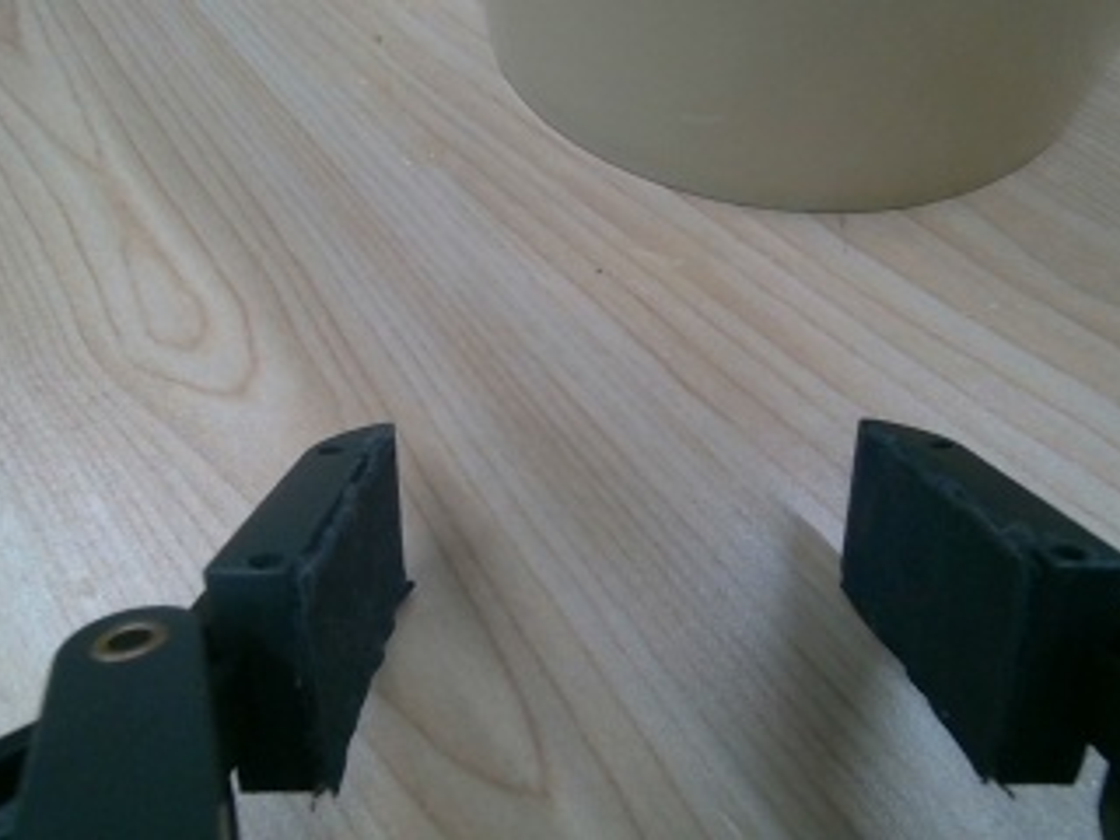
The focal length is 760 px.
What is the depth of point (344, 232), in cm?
14.0
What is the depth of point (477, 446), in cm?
11.7
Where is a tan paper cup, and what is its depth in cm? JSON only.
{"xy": [775, 103], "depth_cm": 12.5}
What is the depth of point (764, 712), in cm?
9.7
